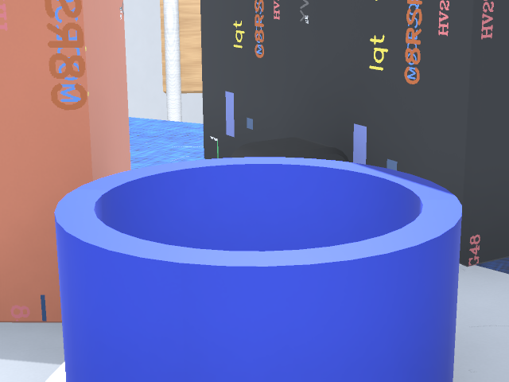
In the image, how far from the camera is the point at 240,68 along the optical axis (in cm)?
42.0

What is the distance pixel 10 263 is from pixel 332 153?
132 millimetres

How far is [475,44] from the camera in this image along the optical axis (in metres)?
0.282

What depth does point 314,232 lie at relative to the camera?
24.3 cm

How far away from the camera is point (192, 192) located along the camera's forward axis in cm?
23.9

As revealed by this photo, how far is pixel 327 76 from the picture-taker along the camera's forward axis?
35.8 cm

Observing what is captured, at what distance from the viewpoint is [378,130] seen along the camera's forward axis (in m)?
0.333

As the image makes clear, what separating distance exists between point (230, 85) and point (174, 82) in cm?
121.0

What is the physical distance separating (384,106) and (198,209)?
0.114 m

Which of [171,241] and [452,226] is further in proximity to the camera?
[171,241]

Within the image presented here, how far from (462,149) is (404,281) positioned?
0.133m

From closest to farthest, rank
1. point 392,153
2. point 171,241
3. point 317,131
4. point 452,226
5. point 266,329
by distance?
point 266,329, point 452,226, point 171,241, point 392,153, point 317,131

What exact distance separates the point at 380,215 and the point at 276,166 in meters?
0.033

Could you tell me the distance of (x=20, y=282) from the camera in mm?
253

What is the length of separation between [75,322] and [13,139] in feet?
0.251

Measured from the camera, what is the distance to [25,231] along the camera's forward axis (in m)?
0.249

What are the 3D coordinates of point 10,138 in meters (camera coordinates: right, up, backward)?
(-0.068, 0.015, -0.242)

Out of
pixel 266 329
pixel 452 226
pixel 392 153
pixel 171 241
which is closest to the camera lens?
pixel 266 329

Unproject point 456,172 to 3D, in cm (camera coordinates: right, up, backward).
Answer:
(6.9, 0.6, -29.8)

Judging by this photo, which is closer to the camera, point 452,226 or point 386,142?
point 452,226

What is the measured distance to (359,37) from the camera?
33.5cm

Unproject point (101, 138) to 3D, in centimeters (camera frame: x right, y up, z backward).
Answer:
(-4.5, 1.5, -25.6)
